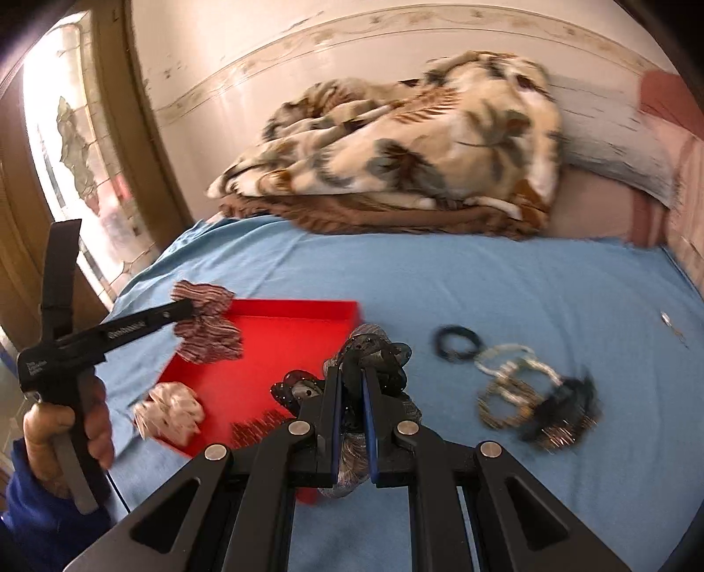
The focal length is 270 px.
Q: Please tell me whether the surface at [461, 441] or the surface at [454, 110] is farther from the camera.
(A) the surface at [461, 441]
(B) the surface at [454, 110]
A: (B)
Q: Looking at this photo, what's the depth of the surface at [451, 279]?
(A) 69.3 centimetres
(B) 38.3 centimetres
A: (B)
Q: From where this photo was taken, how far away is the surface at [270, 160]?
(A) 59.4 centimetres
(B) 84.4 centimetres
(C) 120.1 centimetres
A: (A)
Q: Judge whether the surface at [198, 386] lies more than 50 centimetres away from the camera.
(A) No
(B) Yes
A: (A)
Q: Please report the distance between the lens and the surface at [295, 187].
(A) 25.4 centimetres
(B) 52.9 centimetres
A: (B)
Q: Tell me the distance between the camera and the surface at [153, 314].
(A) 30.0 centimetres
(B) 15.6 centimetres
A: (B)
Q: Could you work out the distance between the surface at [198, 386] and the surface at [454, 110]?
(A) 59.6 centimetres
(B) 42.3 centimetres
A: (A)
